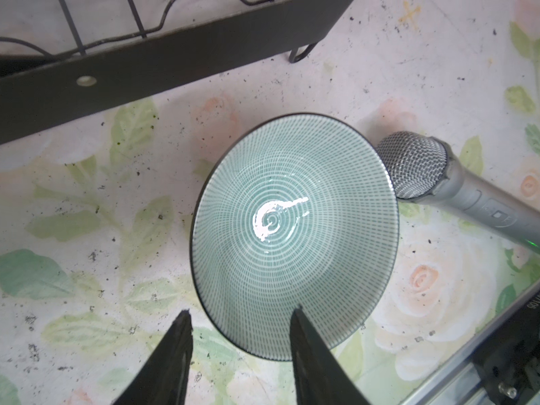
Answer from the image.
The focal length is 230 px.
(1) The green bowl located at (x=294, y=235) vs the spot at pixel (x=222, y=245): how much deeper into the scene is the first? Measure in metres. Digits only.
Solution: 0.029
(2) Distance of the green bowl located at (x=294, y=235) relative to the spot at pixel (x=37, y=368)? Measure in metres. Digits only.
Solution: 0.197
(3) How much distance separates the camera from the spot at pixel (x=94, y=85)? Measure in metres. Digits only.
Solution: 0.100
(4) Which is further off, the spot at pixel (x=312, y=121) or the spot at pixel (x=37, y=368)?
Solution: spot at pixel (x=37, y=368)
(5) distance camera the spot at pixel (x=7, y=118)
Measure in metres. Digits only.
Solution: 0.093
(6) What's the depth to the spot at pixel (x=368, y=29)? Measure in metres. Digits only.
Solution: 0.205
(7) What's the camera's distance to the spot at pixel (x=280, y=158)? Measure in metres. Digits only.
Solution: 0.135
